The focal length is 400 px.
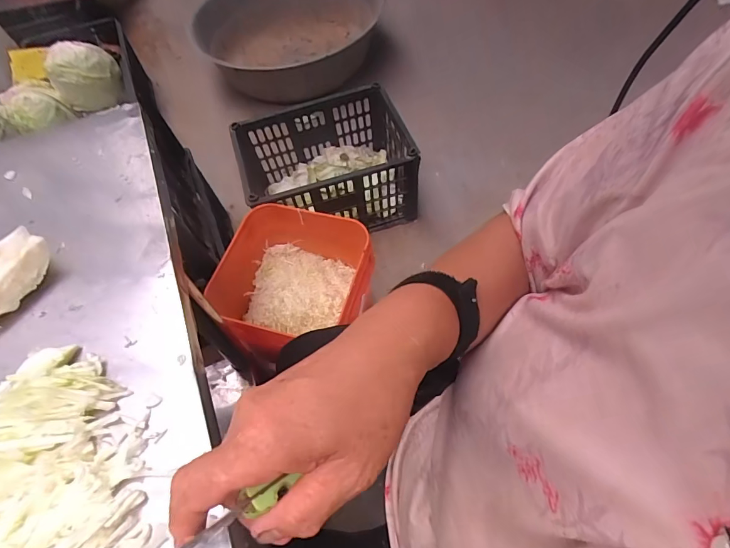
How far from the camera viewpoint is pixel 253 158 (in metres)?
1.254

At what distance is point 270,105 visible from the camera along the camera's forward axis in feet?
5.498

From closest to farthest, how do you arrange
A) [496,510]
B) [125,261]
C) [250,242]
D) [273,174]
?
[496,510] → [125,261] → [250,242] → [273,174]

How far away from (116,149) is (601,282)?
456 millimetres

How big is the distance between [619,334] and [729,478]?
0.062m

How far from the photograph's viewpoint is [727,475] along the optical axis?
0.140 meters

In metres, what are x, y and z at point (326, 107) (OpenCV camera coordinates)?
(-0.111, -0.479, 1.157)

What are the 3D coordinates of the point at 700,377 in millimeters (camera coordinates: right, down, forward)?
(127, 39, 152)

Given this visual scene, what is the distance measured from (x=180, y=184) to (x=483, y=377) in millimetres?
941

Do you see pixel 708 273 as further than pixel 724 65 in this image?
No

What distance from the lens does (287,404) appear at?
18.6 cm

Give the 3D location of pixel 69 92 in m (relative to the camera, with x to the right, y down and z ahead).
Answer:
(-0.608, -0.375, 0.826)

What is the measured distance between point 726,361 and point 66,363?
0.377 meters

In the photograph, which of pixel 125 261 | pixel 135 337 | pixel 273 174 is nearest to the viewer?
pixel 135 337

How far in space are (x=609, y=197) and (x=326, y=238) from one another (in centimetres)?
76.8

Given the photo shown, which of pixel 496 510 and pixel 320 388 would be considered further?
pixel 496 510

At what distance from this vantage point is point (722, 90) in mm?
181

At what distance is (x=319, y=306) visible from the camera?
3.077 ft

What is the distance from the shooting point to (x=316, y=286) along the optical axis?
3.120 feet

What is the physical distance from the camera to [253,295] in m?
0.986

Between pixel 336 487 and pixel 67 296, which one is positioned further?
pixel 67 296

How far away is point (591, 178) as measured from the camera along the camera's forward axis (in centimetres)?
24.1

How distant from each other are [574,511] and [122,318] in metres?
0.330
